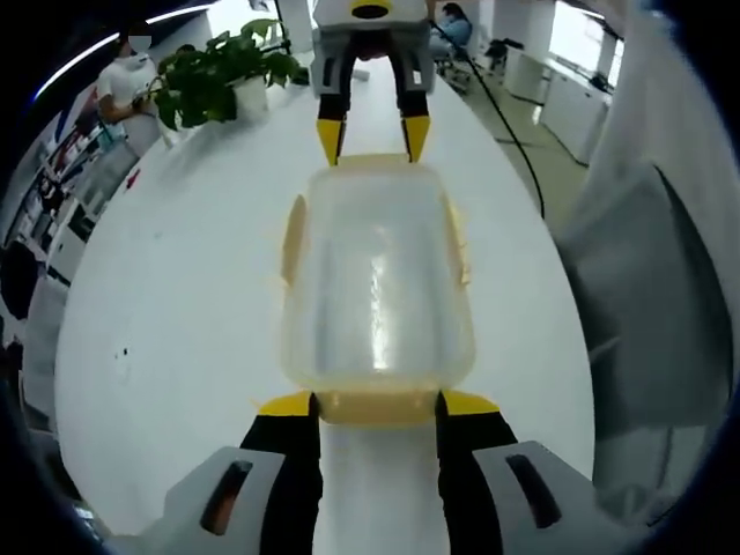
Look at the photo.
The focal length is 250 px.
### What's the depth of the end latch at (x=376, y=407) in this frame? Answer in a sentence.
It's roughly 111 mm from the lens.

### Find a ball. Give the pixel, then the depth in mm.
I can't see the ball here.

